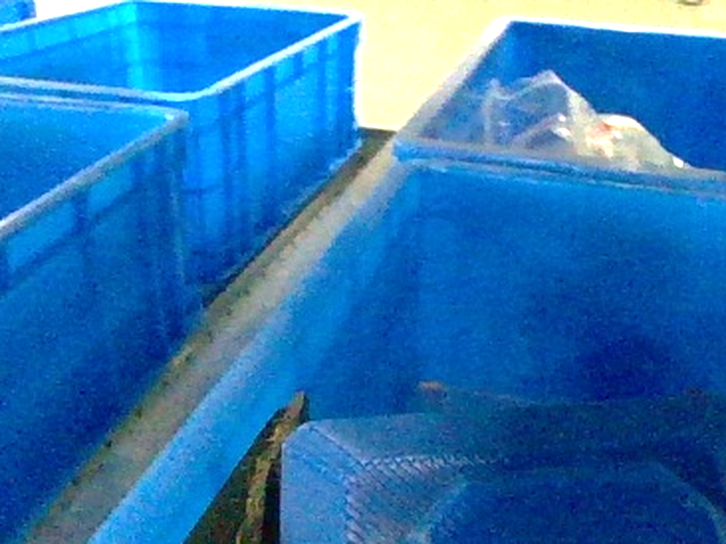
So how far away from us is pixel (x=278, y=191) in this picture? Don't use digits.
thirty inches
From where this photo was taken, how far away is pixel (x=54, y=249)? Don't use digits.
seventeen inches
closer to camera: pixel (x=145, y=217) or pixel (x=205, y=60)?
pixel (x=145, y=217)
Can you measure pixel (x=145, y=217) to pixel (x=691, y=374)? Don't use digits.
fourteen inches
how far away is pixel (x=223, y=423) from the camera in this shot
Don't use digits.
ten inches
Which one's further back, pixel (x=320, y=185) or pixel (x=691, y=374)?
pixel (x=320, y=185)
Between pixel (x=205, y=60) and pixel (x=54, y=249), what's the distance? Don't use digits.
twenty-five inches
